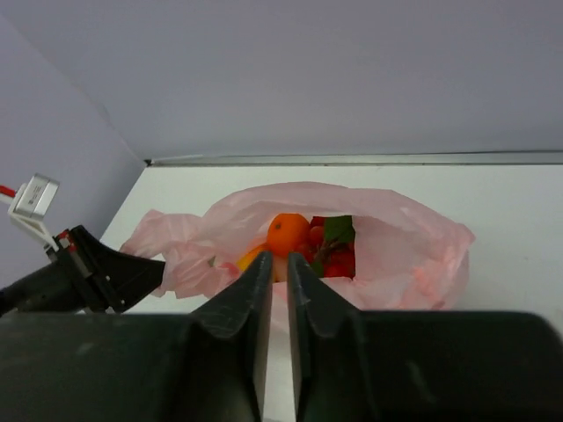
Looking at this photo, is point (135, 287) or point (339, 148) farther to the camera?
point (339, 148)

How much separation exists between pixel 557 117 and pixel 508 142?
0.071 meters

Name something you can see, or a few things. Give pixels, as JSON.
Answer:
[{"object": "fruits", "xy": [308, 244]}]

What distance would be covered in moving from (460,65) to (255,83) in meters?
0.322

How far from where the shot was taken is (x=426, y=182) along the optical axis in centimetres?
55.4

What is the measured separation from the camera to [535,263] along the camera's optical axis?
42.9 cm

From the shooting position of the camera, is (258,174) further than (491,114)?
Yes

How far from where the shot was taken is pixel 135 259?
37.3 centimetres

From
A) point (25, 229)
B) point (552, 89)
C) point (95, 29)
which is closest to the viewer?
point (25, 229)

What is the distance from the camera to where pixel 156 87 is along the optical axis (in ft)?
2.302

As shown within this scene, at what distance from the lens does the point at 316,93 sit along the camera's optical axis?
58.2cm

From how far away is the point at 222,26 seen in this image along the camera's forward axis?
526mm

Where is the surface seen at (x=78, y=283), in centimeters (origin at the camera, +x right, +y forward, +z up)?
(-18.5, 31.9, -6.9)

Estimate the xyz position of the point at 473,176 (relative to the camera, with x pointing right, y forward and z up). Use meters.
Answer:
(0.301, 0.530, 0.051)

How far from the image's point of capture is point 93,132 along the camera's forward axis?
85.3 cm

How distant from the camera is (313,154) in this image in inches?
28.24

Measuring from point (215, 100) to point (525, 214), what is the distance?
553 millimetres

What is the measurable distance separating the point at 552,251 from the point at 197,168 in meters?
0.662
